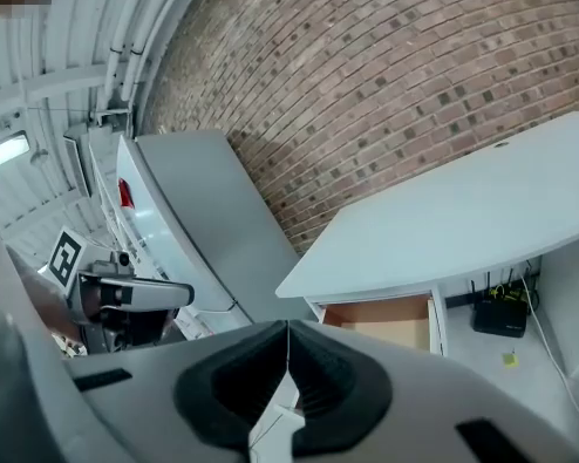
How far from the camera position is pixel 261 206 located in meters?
0.99

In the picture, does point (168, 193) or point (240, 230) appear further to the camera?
point (240, 230)

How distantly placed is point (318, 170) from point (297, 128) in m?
0.23

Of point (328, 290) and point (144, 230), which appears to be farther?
point (144, 230)

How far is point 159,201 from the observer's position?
58.4cm

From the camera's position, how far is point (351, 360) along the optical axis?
6.5 cm

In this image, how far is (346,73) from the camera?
579 millimetres

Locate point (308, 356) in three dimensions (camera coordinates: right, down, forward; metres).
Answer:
(0.011, 0.069, 0.085)

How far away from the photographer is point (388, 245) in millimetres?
353

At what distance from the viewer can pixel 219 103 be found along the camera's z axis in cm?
92.3

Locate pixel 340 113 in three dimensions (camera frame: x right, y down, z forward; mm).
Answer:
(224, -516, 675)

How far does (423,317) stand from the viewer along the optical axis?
356 mm

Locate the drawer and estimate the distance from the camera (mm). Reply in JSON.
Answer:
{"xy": [388, 320], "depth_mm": 422}

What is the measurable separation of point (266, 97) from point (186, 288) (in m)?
0.97

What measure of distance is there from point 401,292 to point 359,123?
26.82 inches

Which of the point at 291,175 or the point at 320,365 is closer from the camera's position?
the point at 320,365

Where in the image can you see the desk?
[496,210]

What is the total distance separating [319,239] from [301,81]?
727 millimetres

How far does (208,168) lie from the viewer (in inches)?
31.51
